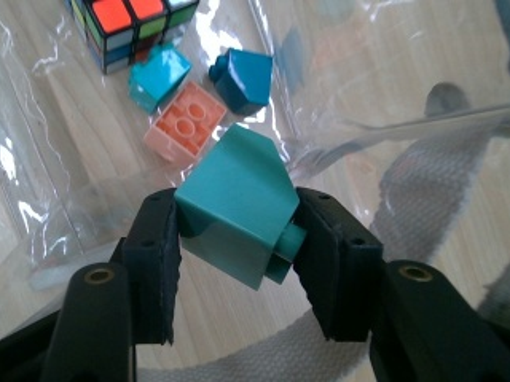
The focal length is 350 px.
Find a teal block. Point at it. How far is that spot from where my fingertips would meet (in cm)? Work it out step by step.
Where the fingertips would meet: pixel (235, 211), depth ≈ 11.2 cm
Teal block: pixel (158, 75), depth ≈ 19.5 cm
Ahead = object depth - fingertip depth = 19.5 - 11.2 = 8.3 cm
Right of the fingertips ≈ -3.7 cm
Down from the fingertips ≈ -7.2 cm
Distance = √(ahead² + right² + down²) = √(8.3² + (-3.7)² + (-7.2)²) = 11.6 cm
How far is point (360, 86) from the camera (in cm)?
27.1
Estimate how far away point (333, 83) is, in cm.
26.4
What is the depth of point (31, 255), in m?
0.208
